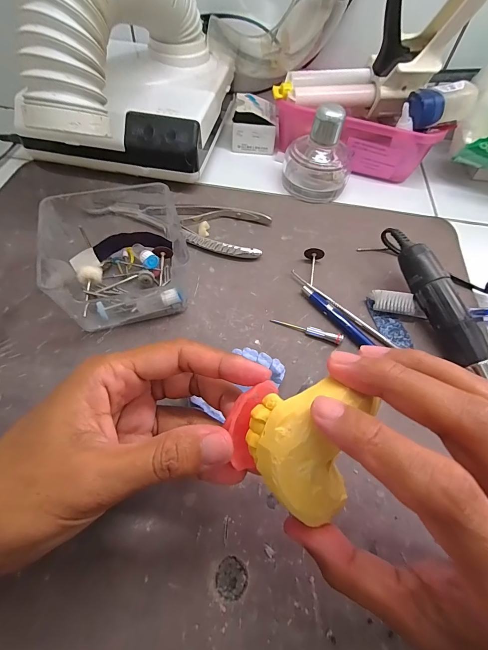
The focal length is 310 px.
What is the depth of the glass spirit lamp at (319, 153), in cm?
33.6
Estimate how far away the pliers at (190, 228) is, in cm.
31.8
